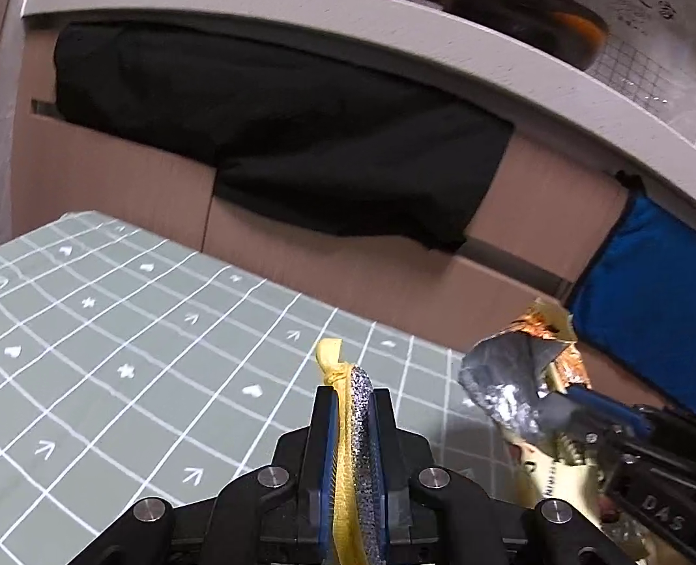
The camera is separated from point (71, 335) by 28 cm.
The distance from point (143, 455) to point (13, 376) is 13 cm.
Between point (341, 454) and point (13, 376), the nearer to the camera turns out to be point (341, 454).
